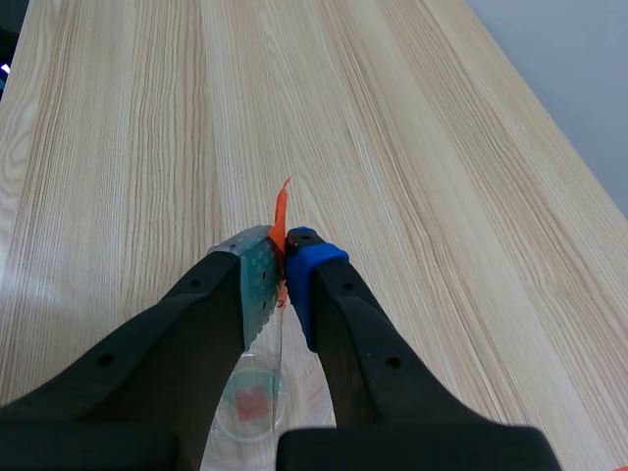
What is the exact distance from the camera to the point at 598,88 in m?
0.614

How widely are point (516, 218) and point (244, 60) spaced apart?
0.346 meters

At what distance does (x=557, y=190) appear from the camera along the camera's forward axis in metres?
0.398

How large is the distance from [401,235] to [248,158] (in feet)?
0.536

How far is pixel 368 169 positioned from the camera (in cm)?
38.4

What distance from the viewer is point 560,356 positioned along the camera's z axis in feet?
1.003

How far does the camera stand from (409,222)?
0.357m

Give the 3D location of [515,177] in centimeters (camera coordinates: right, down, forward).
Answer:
(20.6, -5.9, 40.1)

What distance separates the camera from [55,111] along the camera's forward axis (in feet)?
1.233

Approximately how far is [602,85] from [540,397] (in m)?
0.563

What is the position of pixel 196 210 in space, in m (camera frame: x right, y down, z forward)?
(-0.108, -0.020, 0.337)

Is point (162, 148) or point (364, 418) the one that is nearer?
point (364, 418)

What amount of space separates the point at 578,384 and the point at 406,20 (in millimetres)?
486

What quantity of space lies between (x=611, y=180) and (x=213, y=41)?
740mm

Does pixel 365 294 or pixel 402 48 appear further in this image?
pixel 402 48

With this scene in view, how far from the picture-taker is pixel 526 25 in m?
0.590

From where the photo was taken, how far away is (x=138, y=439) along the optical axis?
44mm

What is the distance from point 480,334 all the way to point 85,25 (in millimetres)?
540

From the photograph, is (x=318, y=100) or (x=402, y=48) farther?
(x=402, y=48)

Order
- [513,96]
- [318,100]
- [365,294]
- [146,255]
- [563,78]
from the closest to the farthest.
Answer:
[365,294] < [146,255] < [318,100] < [513,96] < [563,78]

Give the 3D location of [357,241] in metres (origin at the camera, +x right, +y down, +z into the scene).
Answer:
(0.033, 0.007, 0.340)

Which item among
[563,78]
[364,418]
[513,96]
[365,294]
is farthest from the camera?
[563,78]

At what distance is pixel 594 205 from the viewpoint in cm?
39.3
